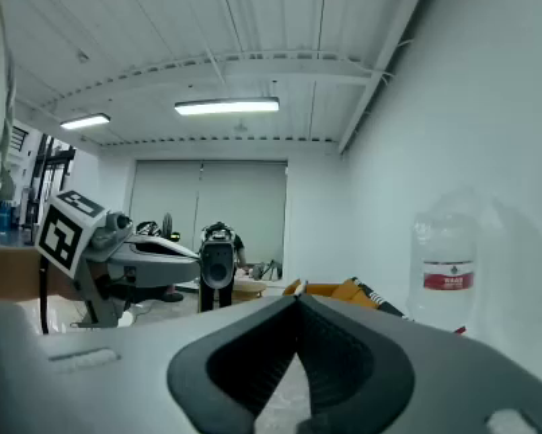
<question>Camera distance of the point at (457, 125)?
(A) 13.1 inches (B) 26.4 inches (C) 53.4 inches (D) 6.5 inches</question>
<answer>(B)</answer>
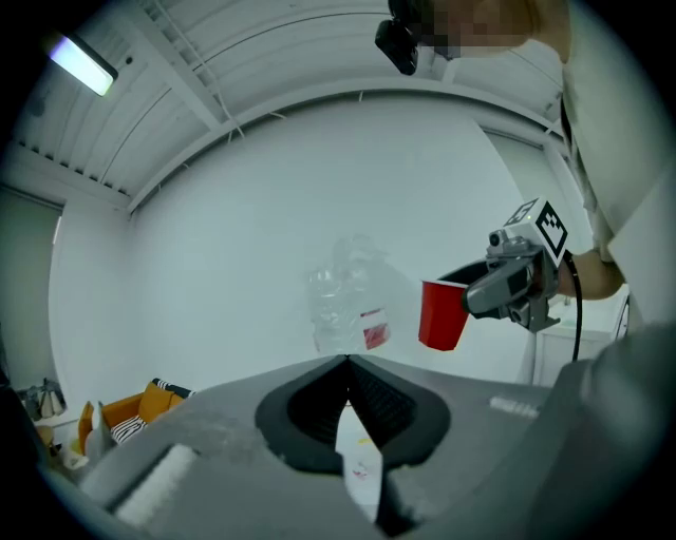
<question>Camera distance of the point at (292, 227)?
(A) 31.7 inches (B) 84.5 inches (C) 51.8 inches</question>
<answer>(A)</answer>
